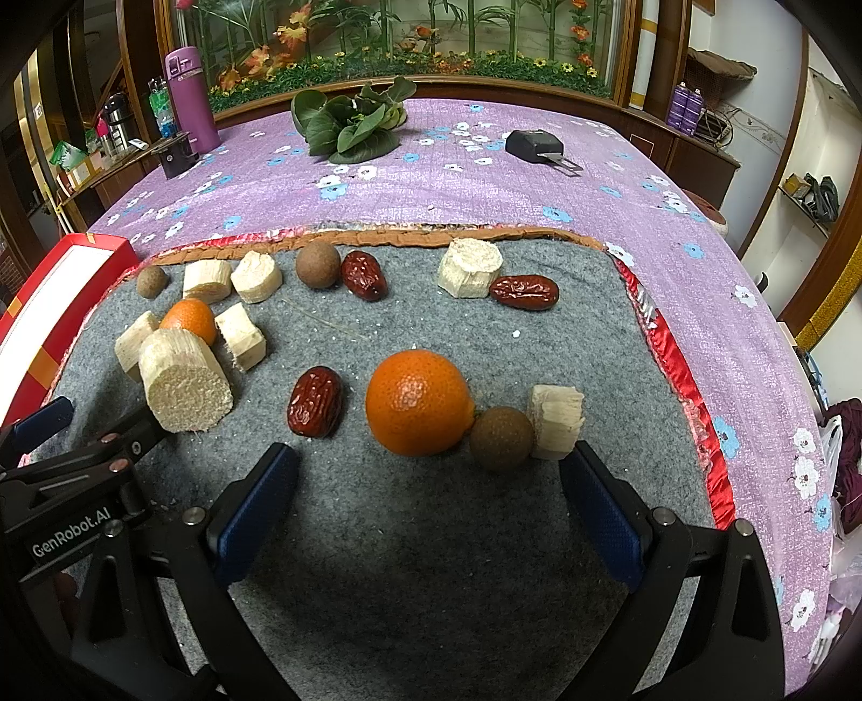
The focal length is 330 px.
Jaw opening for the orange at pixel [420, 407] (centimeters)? Approximately 3.2 centimeters.
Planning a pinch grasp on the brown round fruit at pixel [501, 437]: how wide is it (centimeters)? roughly 2.1 centimeters
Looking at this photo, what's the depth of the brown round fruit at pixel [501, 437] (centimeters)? I'd estimate 9.6 centimeters.
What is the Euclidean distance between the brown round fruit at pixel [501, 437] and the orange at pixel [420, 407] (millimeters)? Just about 26 millimeters.
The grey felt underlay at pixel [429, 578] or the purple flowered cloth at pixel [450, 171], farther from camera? My answer is the purple flowered cloth.
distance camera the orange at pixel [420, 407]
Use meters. Looks like 0.094 meters.
